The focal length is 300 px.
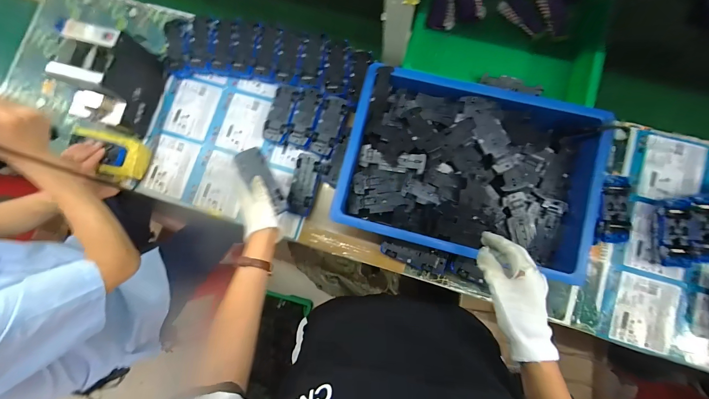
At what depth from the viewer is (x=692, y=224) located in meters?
0.57

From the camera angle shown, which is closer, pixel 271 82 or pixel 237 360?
pixel 237 360

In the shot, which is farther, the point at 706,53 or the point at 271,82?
the point at 706,53

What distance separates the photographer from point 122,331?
716mm

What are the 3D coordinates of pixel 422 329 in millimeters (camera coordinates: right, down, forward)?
(87, 166, 380)

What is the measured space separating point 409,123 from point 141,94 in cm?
60.9

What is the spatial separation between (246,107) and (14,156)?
39.5 cm

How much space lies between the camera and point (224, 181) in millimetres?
668

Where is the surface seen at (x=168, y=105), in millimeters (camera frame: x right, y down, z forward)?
(-443, -224, 711)

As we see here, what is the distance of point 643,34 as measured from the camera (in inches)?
30.56

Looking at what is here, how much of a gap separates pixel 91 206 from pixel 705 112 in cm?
144.1

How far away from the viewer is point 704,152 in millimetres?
616

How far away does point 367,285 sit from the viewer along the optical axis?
1.13 m

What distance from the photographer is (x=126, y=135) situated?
69.6cm

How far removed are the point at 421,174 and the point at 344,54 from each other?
0.32m

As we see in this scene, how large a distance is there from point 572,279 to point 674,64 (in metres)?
0.95

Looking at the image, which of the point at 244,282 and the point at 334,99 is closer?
the point at 244,282

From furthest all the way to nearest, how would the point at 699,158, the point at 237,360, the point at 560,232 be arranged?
the point at 699,158 > the point at 560,232 > the point at 237,360

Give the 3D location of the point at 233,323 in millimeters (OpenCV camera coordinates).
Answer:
(-173, 176, 425)

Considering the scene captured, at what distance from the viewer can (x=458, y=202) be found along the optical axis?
531mm

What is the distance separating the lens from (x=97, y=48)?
59.9 cm

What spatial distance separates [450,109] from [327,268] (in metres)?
0.75

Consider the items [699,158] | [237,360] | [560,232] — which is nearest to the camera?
[237,360]
